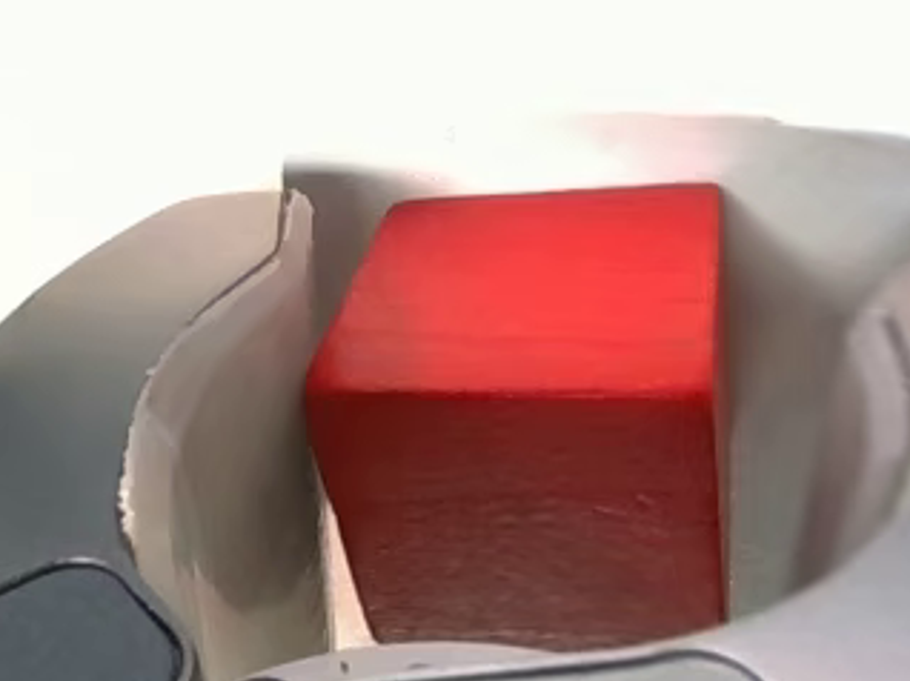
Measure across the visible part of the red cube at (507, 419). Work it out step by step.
Actual size ≈ 4.0 cm
Opposite edges: (310, 422), (719, 416)
Size in pixels = sqrt((719 - 310)^2 + (422 - 416)^2) = 409 px
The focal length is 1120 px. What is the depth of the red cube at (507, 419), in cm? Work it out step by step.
Depth = focal length * actual size / size in pixels = 1120 * 4.0 / 409 = 11.0 cm
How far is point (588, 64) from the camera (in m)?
0.126
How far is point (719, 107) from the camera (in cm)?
12.4
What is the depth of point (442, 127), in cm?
13.6
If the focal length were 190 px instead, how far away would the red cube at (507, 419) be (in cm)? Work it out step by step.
Depth = focal length * actual size / size in pixels = 190 * 4.0 / 409 = 1.9 cm
